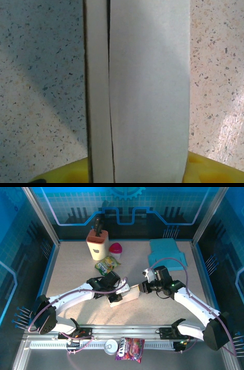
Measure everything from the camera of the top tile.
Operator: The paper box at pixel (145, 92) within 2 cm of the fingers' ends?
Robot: no
